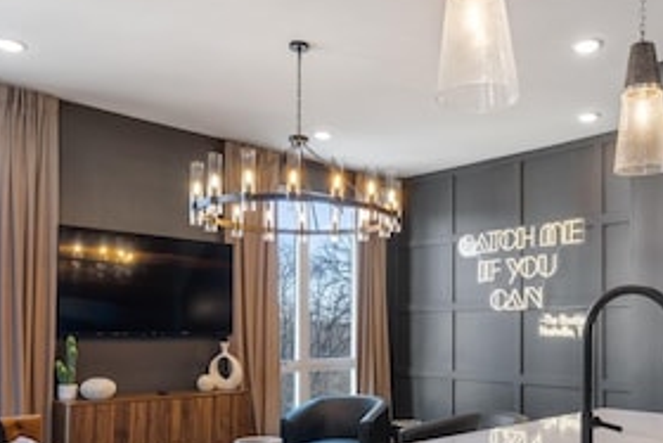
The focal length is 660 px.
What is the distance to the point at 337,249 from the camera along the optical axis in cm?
668

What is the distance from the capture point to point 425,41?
3.83 m

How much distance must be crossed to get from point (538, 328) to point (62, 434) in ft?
12.3

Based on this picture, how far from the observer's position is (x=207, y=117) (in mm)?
5397

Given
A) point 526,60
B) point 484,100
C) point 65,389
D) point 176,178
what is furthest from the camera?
point 176,178

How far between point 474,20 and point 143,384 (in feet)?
14.9

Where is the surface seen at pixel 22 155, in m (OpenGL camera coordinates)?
(-1.99, 0.39, -4.88)

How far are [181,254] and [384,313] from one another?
220 cm

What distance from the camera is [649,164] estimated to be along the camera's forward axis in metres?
1.98

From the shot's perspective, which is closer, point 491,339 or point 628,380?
point 628,380

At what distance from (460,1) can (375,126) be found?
12.7ft

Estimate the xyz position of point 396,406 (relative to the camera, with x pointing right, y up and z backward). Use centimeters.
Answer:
(71, -198, -677)

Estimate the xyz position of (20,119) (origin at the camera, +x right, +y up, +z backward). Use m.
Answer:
(-2.00, 0.62, -4.91)

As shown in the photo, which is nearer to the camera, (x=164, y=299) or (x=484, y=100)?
(x=484, y=100)

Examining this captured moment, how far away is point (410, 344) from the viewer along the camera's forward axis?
6762 millimetres

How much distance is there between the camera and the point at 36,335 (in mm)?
4744

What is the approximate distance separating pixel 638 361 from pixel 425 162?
10.6 ft

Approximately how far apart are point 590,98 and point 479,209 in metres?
1.93

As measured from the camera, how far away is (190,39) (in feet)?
13.2

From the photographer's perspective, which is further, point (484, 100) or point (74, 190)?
point (74, 190)

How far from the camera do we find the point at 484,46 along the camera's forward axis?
1483 mm

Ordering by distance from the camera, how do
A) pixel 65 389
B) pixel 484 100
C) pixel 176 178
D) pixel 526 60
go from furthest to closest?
pixel 176 178
pixel 65 389
pixel 526 60
pixel 484 100

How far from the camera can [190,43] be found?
13.4 feet
